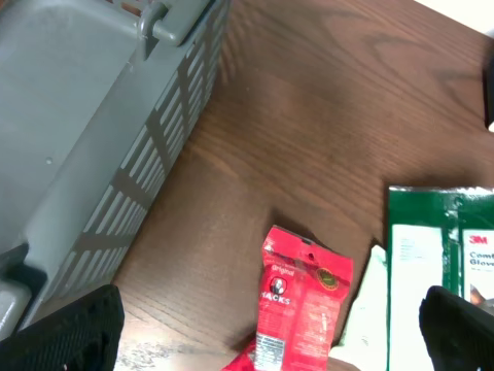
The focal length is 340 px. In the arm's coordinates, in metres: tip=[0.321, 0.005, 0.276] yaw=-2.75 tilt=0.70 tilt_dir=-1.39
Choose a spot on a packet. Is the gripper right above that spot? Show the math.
Packet: at (309, 273)
Spot straight below the gripper: (222, 272)
Error right in the image ≈ 0.090 m
Error up in the image ≈ 0.001 m
Image right, in the arm's axes = (cos(yaw), sin(yaw)) = (cos(-2.75), sin(-2.75)) = (-0.924, -0.382)
Image up, in the arm's axes = (-sin(yaw), cos(yaw)) = (0.382, -0.924)
Move = error right × image right + error up × image up = 0.090 × (-0.924, -0.382) + 0.001 × (0.382, -0.924) = (-0.083, -0.035) m
New position = tip + move = (0.321, 0.005) + (-0.083, -0.035) = (0.238, -0.030) m
Length of the move = √((-0.083)² + (-0.035)²) = 0.090 m
Lined up (within 0.02 m)? 0.090 ≥ 0.02, so no
